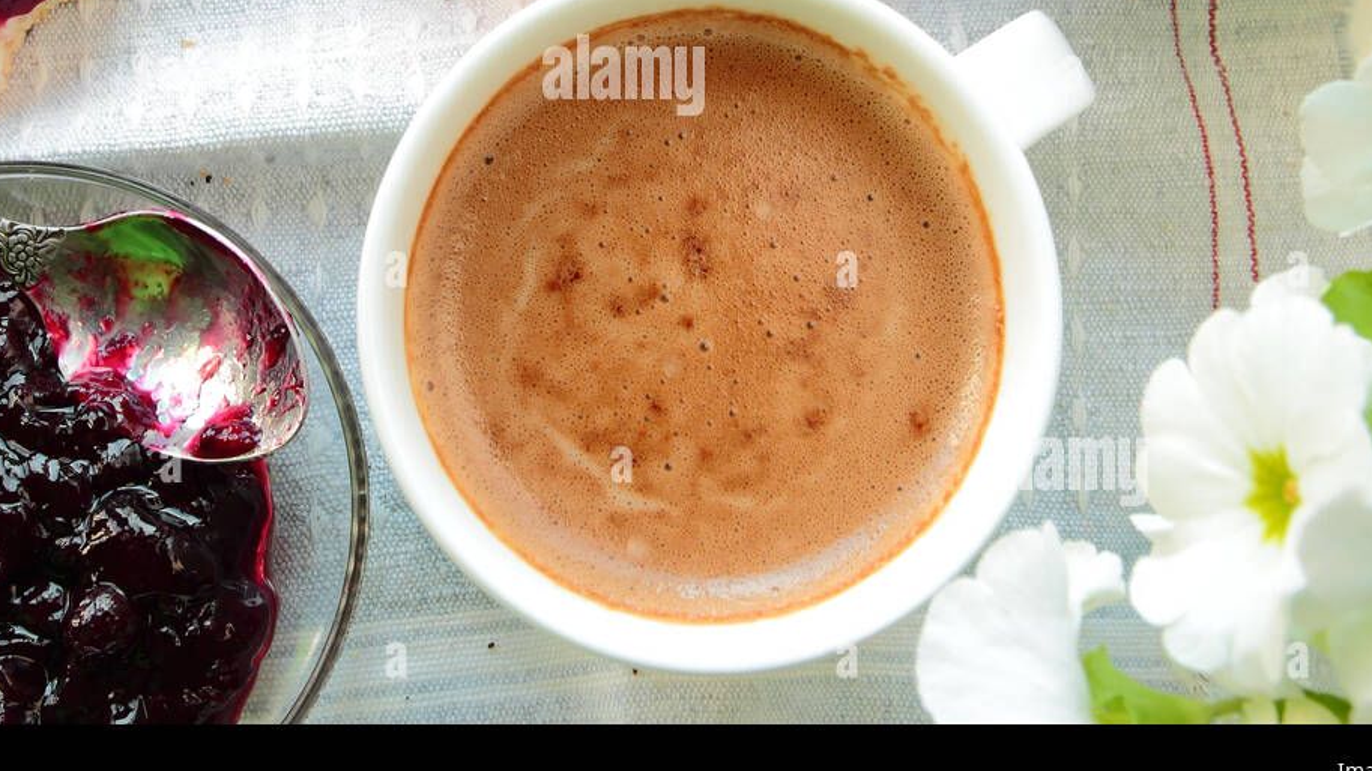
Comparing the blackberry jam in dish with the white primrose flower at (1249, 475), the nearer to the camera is the white primrose flower.
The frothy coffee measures 0.081 m across.
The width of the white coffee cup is 0.092 m.
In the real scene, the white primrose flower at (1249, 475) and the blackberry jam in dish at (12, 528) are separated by 0.166 m, point to point.
